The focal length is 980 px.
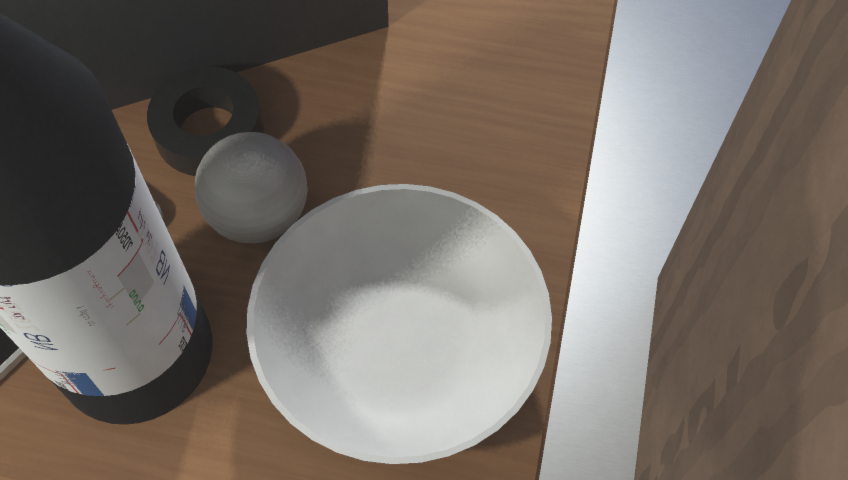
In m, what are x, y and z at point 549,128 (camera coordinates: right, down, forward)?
(0.070, -0.062, 0.545)

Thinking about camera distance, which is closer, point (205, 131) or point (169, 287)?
point (169, 287)

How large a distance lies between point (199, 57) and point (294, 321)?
0.541ft

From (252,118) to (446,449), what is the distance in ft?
0.685

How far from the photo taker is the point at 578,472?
1.234 metres

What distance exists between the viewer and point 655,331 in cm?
129.0

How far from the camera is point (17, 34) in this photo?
0.291 metres

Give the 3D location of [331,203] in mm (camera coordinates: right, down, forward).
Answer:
(-46, -18, 489)

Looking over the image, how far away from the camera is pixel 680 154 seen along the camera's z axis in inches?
57.56

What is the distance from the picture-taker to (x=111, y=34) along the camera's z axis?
1.649 ft

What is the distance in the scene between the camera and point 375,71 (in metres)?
0.564

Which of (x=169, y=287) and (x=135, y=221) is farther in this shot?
(x=169, y=287)

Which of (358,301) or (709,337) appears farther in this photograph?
(709,337)

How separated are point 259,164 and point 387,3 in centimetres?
14.8

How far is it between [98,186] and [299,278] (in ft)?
0.574

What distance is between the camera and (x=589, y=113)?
550 mm

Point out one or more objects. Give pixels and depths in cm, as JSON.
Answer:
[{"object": "bowl", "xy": [399, 323], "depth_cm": 48.4}, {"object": "ball", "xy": [250, 187], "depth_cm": 46.6}]

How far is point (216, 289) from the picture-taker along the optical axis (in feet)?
1.631
